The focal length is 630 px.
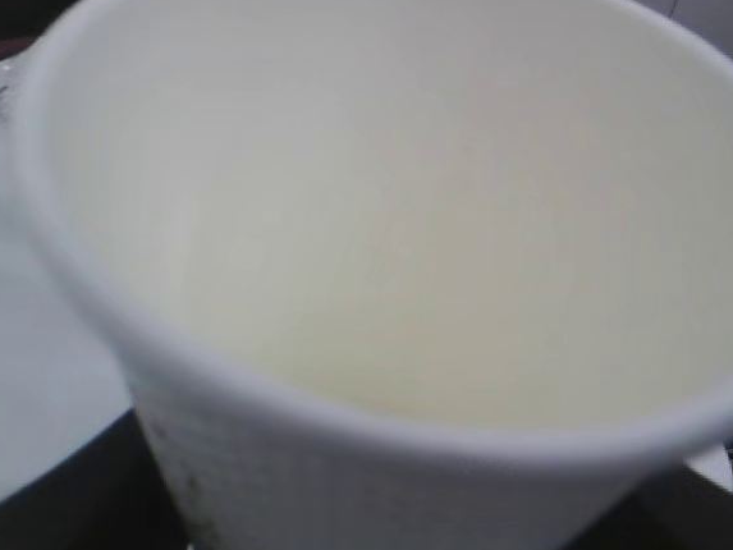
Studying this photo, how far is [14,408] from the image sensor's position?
0.223 meters

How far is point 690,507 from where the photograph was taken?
0.074 metres

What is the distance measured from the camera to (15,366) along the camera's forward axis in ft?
0.776

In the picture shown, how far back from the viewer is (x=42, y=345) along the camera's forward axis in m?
0.246

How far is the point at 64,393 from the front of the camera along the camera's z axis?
230mm

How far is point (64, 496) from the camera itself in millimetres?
72

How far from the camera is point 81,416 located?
22.3 cm

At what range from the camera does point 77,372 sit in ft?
0.780
